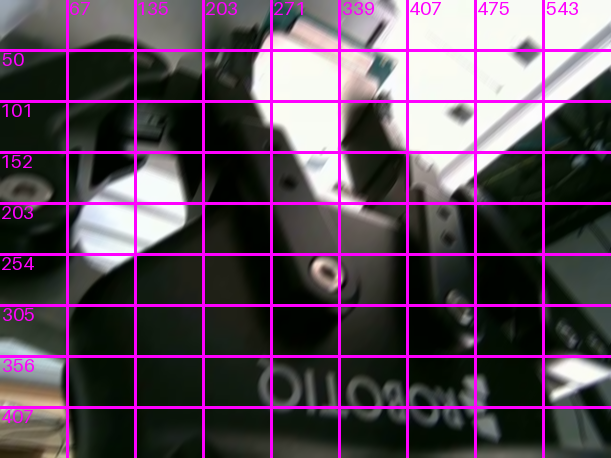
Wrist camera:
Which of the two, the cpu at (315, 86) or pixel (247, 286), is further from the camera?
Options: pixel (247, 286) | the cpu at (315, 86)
the cpu at (315, 86)
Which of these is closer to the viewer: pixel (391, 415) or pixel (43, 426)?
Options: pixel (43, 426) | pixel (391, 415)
pixel (391, 415)
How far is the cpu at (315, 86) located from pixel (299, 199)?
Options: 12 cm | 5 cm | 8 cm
8 cm
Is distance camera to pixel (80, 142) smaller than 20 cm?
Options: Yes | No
Yes
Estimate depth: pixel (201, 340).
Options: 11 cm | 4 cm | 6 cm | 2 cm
6 cm
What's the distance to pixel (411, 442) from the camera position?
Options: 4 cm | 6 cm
6 cm
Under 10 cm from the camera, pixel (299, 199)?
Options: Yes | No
Yes
